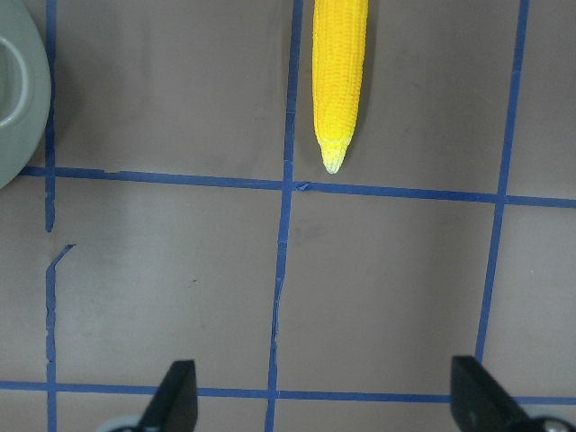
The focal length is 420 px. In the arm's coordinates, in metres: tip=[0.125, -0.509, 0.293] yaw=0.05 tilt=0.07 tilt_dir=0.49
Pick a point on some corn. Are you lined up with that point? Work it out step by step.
Corn: pixel (338, 40)
Where the gripper would land: (285, 251)
Error right in the image: about 0.050 m
Error up in the image: about 0.202 m
Image right, in the arm's axes = (cos(yaw), sin(yaw)) = (cos(0.05), sin(0.05)) = (0.999, 0.050)
Image up, in the arm's axes = (-sin(yaw), cos(yaw)) = (-0.050, 0.999)
Move = error right * image right + error up * image up = 0.050 * (0.999, 0.050) + 0.202 * (-0.050, 0.999) = (0.040, 0.204) m
Goal = tip + move = (0.125, -0.509) + (0.040, 0.204) = (0.165, -0.305) m
Distance to move = sqrt(0.040^2 + 0.204^2) = 0.208 m
Lined up (within 0.02 m)? 0.208 >= 0.02, so no
